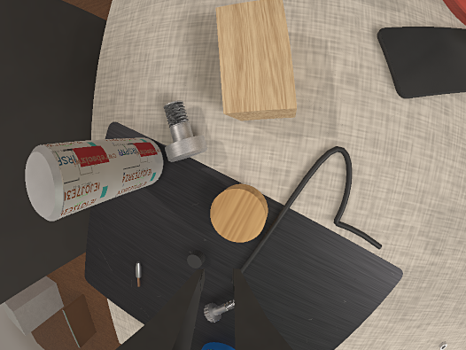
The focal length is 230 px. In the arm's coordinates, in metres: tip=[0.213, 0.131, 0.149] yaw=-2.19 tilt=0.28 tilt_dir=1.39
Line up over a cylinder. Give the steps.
Cylinder: at (239, 213)
Spot straight below the gripper: (243, 229)
Gap right in the image: about -0.003 m
Gap up in the image: about 0.016 m
Image right, in the arm's axes = (cos(yaw), sin(yaw)) = (cos(-2.19), sin(-2.19)) = (-0.580, -0.814)
Image up, in the arm's axes = (-sin(yaw), cos(yaw)) = (0.814, -0.580)
Move = gap right * image right + gap up * image up = -0.003 * (-0.580, -0.814) + 0.016 * (0.814, -0.580) = (0.015, -0.007) m
New position = tip + move = (0.213, 0.131) + (0.015, -0.007) = (0.228, 0.124) m
Length of the move = sqrt(0.015^2 + (-0.007)^2) = 0.017 m
Lined up to begin with (within 0.02 m)? 0.017 < 0.02, so yes
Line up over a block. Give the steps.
Block: at (255, 60)
Spot straight below the gripper: (243, 229)
Gap right in the image: about 0.020 m
Gap up in the image: about 0.136 m
Image right, in the arm's axes = (cos(yaw), sin(yaw)) = (cos(-2.19), sin(-2.19)) = (-0.580, -0.814)
Image up, in the arm's axes = (-sin(yaw), cos(yaw)) = (0.814, -0.580)
Move = gap right * image right + gap up * image up = 0.020 * (-0.580, -0.814) + 0.136 * (0.814, -0.580) = (0.099, -0.095) m
New position = tip + move = (0.213, 0.131) + (0.099, -0.095) = (0.312, 0.036) m
Length of the move = sqrt(0.099^2 + (-0.095)^2) = 0.137 m
Lined up to begin with (within 0.02 m)? 0.137 >= 0.02, so no
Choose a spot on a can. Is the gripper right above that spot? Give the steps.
Can: at (89, 173)
Spot straight below the gripper: (243, 229)
Gap right in the image: about -0.087 m
Gap up in the image: about 0.066 m
Image right, in the arm's axes = (cos(yaw), sin(yaw)) = (cos(-2.19), sin(-2.19)) = (-0.580, -0.814)
Image up, in the arm's axes = (-sin(yaw), cos(yaw)) = (0.814, -0.580)
Move = gap right * image right + gap up * image up = -0.087 * (-0.580, -0.814) + 0.066 * (0.814, -0.580) = (0.104, 0.033) m
New position = tip + move = (0.213, 0.131) + (0.104, 0.033) = (0.317, 0.164) m
Length of the move = sqrt(0.104^2 + 0.033^2) = 0.109 m
Lined up (within 0.02 m)? 0.109 >= 0.02, so no
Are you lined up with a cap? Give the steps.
Cap: at (196, 259)
Spot straight below the gripper: (243, 229)
Gap right in the image: about -0.054 m
Gap up in the image: about -0.042 m
Image right, in the arm's axes = (cos(yaw), sin(yaw)) = (cos(-2.19), sin(-2.19)) = (-0.580, -0.814)
Image up, in the arm's axes = (-sin(yaw), cos(yaw)) = (0.814, -0.580)
Move = gap right * image right + gap up * image up = -0.054 * (-0.580, -0.814) + (-0.042) * (0.814, -0.580) = (-0.003, 0.068) m
New position = tip + move = (0.213, 0.131) + (-0.003, 0.068) = (0.210, 0.199) m
Length of the move = sqrt((-0.003)^2 + 0.068^2) = 0.068 m
Lined up (within 0.02 m)? 0.068 >= 0.02, so no
